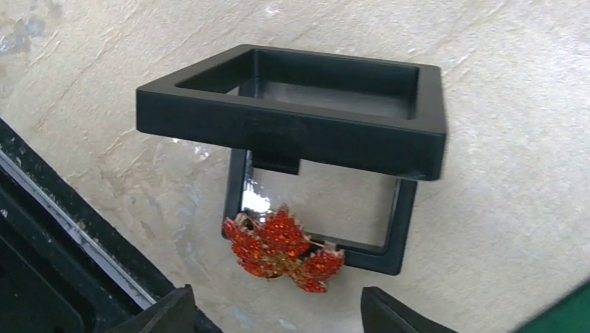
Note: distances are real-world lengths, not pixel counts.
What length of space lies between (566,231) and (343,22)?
109mm

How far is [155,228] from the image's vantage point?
0.618 ft

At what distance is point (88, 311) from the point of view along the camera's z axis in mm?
194

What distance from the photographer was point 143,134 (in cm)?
18.6

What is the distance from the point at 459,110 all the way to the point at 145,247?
0.141 m

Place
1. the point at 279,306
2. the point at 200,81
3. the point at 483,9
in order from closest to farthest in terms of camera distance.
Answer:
the point at 200,81 < the point at 483,9 < the point at 279,306

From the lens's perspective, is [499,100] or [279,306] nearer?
[499,100]

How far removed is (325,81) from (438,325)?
0.088m

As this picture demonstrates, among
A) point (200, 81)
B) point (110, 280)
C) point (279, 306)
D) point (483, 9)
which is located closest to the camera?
point (200, 81)

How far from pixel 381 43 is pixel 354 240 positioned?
7.4 centimetres

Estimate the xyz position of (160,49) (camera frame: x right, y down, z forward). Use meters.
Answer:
(-0.056, -0.048, 0.180)

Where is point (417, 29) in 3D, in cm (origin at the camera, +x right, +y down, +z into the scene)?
(4.3, -4.8, 15.8)

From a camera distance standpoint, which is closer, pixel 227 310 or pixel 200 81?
pixel 200 81

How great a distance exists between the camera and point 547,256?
153mm

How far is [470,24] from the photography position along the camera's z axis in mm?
153

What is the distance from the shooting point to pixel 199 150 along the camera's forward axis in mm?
180

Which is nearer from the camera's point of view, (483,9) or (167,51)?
(483,9)

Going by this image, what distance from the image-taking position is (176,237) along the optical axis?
186 millimetres

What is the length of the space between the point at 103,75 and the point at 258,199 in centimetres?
8.7

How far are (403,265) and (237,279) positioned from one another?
6.8 cm

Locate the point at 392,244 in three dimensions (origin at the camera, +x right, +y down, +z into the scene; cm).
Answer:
(3.5, 2.9, 15.9)

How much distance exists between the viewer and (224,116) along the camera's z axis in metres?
0.088

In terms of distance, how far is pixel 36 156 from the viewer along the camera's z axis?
0.680 ft
